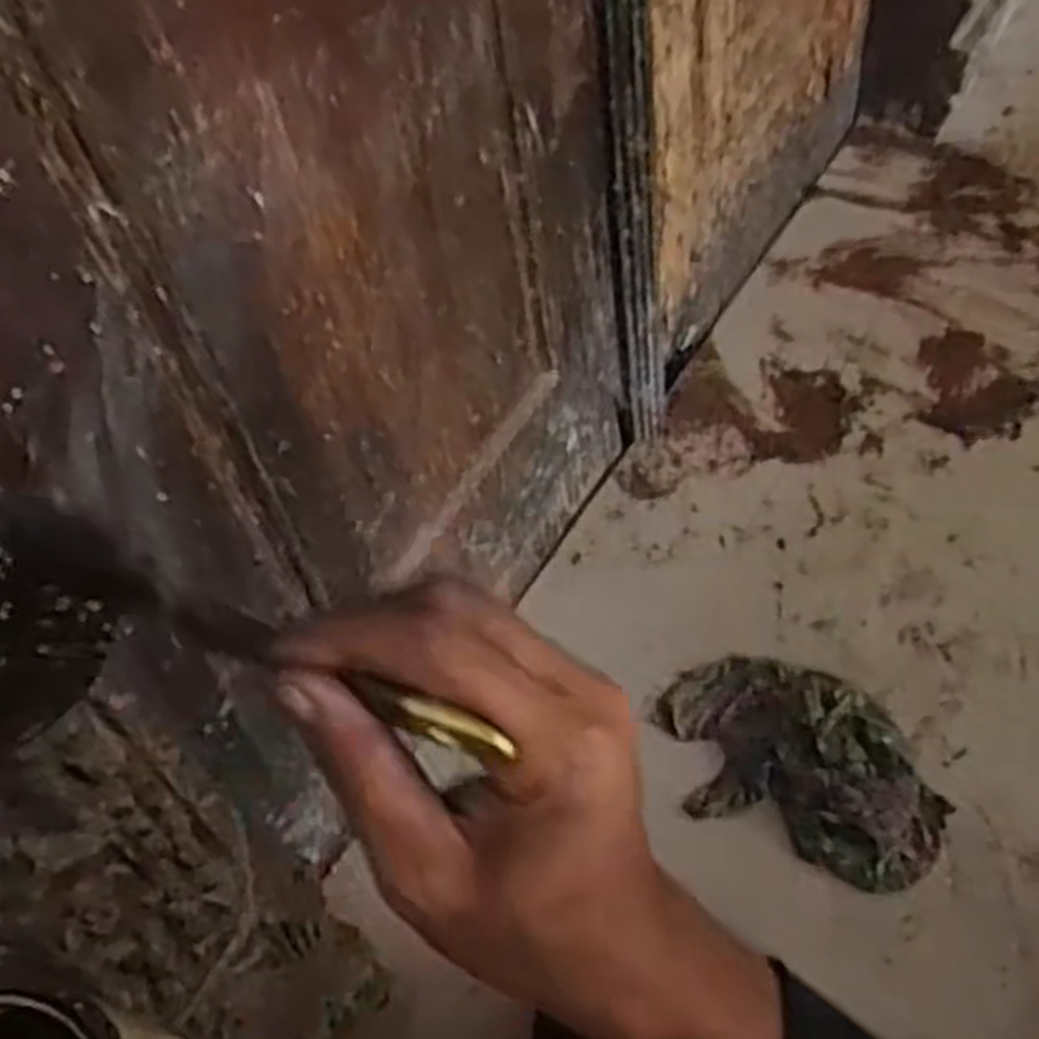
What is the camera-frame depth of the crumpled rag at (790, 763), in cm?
98.6
